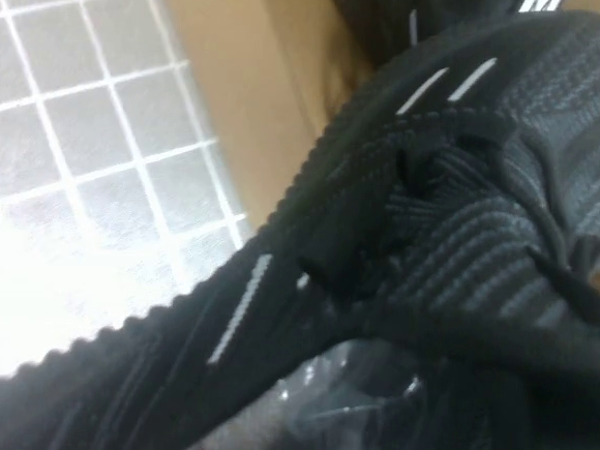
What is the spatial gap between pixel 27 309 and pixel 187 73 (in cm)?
16.0

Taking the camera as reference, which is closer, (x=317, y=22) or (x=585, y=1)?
(x=585, y=1)

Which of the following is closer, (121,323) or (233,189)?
(121,323)

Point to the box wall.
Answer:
(247, 82)

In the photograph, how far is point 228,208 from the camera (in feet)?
1.217

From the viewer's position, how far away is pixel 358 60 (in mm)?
411

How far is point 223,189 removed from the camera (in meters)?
0.371

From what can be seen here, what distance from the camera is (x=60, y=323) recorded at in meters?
0.329

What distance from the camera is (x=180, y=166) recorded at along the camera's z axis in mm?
363

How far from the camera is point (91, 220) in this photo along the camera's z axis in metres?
0.341

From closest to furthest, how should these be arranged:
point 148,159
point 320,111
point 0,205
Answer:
point 0,205 < point 148,159 < point 320,111

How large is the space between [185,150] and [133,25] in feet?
0.255

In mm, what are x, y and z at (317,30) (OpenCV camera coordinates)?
(11, -125, 402)

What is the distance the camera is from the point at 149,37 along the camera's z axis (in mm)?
366

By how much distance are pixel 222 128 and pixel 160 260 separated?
84 millimetres

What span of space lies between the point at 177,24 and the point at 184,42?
1.1cm

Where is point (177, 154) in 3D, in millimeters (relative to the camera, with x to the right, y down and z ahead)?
(-72, -41, 364)

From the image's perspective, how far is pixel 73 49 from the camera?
1.144ft
